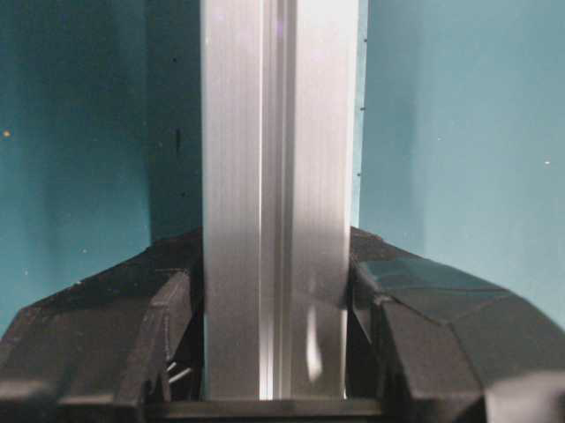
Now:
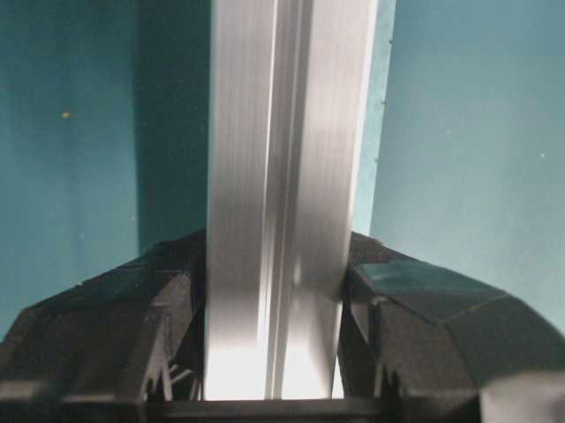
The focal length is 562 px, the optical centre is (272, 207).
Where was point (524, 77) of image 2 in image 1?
[520, 48]
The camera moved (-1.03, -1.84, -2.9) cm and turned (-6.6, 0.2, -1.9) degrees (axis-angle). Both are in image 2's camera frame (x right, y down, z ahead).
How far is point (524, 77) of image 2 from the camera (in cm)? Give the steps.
In image 1: (520, 48)
Lens distortion: small
Corrected for the turn = (520, 48) rotated by (6.6, -0.2, 1.9) degrees = (534, -15)
Parallax in y = -15 - 77 = -92 px
Pixels from centre = -15 - 207 = -222 px
Depth = (focal length * move down - pixels from centre * move ahead) / parallax = (562 * (-1.84) - (-222) * (-2.9)) / (-92) = (-1034.08 - 643.8) / (-92) = -1677.88 / (-92) = 18.2 cm
